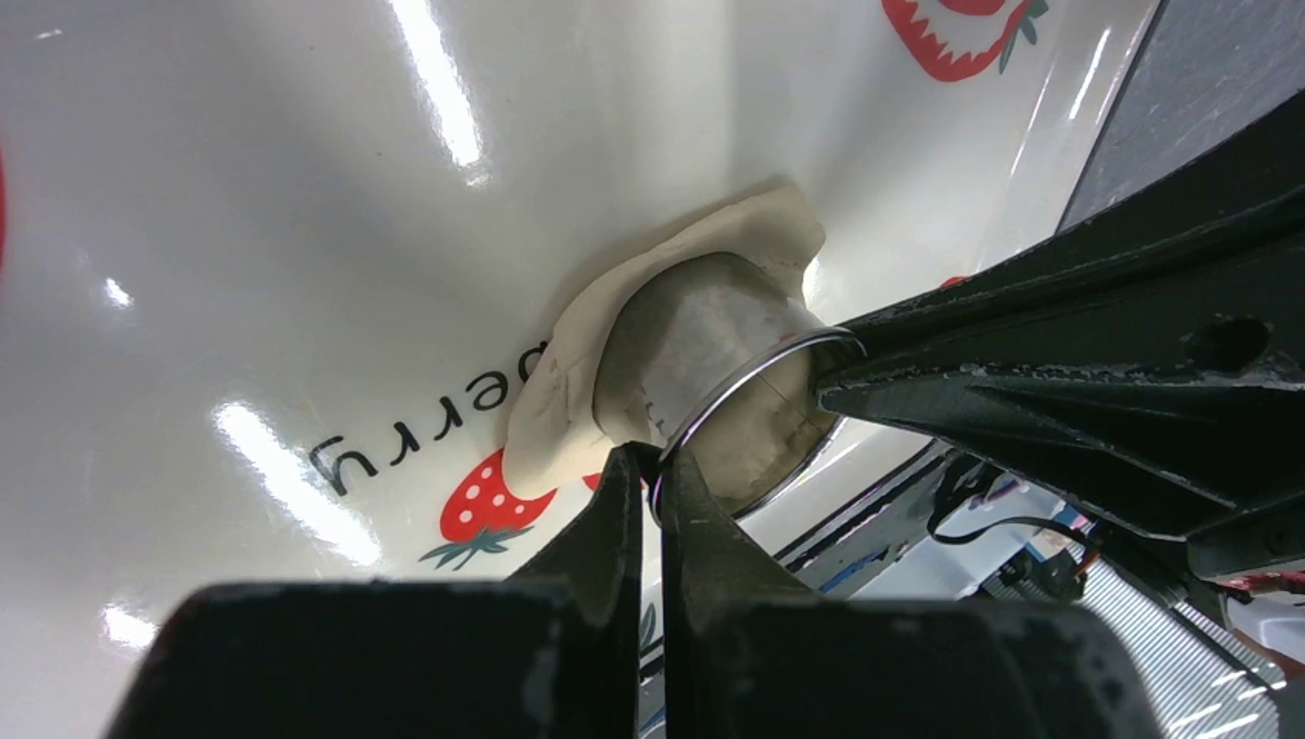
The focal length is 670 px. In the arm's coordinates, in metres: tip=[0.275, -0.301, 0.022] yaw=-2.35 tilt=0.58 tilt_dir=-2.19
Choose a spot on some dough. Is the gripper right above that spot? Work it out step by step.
Dough: pixel (562, 370)
Going straight down, the gripper lands at: (609, 399)
Gap right in the picture ≈ -0.013 m
Gap up in the picture ≈ 0.022 m
Picture right, in the arm's axes = (cos(yaw), sin(yaw)) = (cos(-2.35), sin(-2.35)) = (-0.703, -0.711)
Picture up, in the arm's axes = (-sin(yaw), cos(yaw)) = (0.711, -0.703)
Move = gap right * picture right + gap up * picture up = -0.013 * (-0.703, -0.711) + 0.022 * (0.711, -0.703) = (0.025, -0.006) m
Goal = tip + move = (0.275, -0.301) + (0.025, -0.006) = (0.300, -0.307) m
Distance to move = sqrt(0.025^2 + (-0.006)^2) = 0.026 m
Lined up (within 0.02 m)? 0.026 >= 0.02, so no
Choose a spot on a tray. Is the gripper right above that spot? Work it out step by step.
Tray: pixel (231, 185)
Going straight down, the gripper lands at: (609, 399)
Gap right in the picture ≈ -0.053 m
Gap up in the picture ≈ 0.077 m
Picture right, in the arm's axes = (cos(yaw), sin(yaw)) = (cos(-2.35), sin(-2.35)) = (-0.703, -0.711)
Picture up, in the arm's axes = (-sin(yaw), cos(yaw)) = (0.711, -0.703)
Move = gap right * picture right + gap up * picture up = -0.053 * (-0.703, -0.711) + 0.077 * (0.711, -0.703) = (0.092, -0.016) m
Goal = tip + move = (0.275, -0.301) + (0.092, -0.016) = (0.367, -0.317) m
Distance to move = sqrt(0.092^2 + (-0.016)^2) = 0.093 m
Lined up (within 0.02 m)? 0.093 >= 0.02, so no
